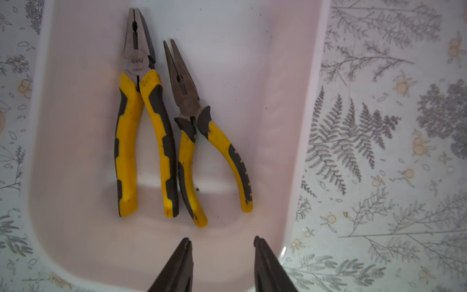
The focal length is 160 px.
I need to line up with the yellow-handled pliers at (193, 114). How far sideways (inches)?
About 1.2 inches to the left.
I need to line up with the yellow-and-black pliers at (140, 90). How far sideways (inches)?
About 3.1 inches to the left.
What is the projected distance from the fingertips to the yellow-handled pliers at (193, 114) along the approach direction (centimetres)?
About 7.9 centimetres along the axis.
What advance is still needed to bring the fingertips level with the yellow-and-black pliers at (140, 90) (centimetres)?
8.9 centimetres in the pointing direction.
